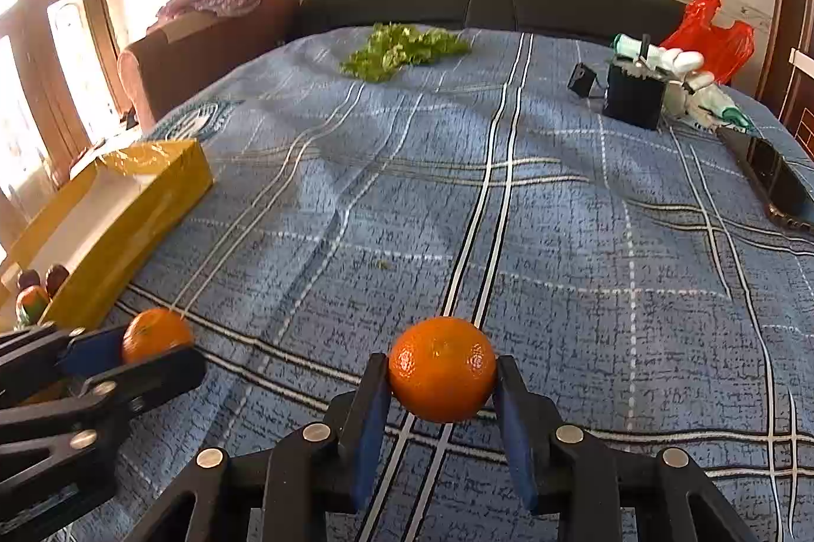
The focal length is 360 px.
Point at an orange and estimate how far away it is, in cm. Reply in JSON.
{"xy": [442, 362], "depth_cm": 10.1}
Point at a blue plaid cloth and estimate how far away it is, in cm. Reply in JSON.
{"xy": [615, 256], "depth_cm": 17.0}
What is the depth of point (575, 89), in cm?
31.0
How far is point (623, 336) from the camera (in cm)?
14.2
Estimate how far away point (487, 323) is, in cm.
15.3
